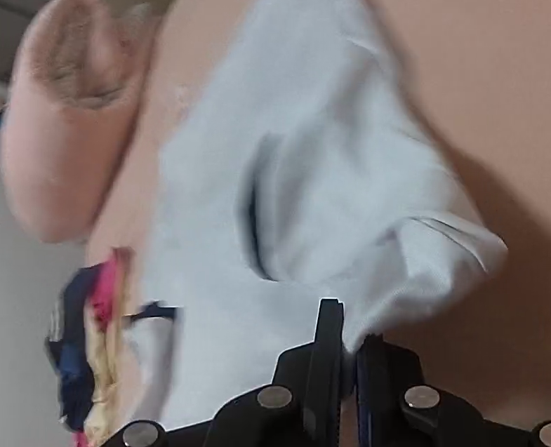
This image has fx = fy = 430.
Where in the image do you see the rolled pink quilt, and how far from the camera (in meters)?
column 71, row 110, 0.954 metres
